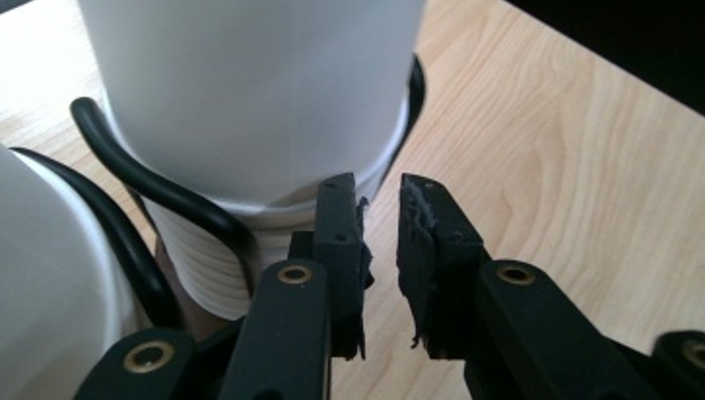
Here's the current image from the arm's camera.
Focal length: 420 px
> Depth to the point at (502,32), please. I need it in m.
0.38m.
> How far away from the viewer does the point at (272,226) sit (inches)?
4in.
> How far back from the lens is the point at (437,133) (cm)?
30cm.
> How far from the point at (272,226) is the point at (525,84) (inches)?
12in.
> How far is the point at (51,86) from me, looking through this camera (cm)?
26cm.
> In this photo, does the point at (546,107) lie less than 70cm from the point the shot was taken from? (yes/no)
Yes.
